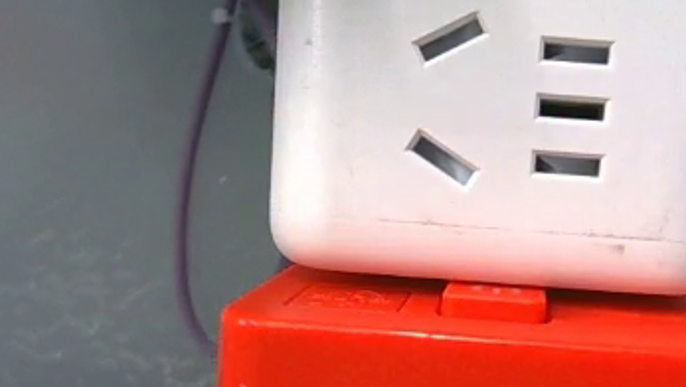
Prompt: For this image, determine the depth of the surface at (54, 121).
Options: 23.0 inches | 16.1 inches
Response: 23.0 inches

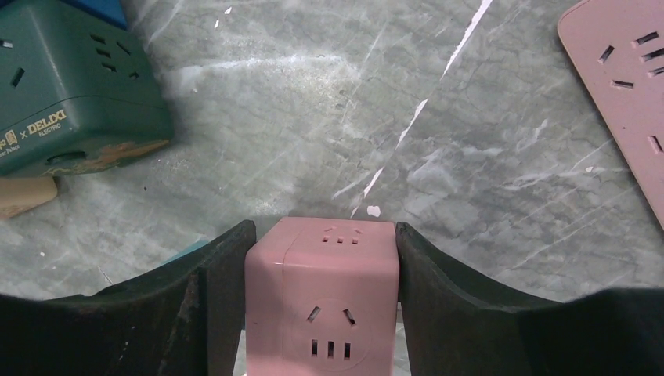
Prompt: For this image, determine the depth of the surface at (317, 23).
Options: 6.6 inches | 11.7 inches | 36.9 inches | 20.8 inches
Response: 6.6 inches

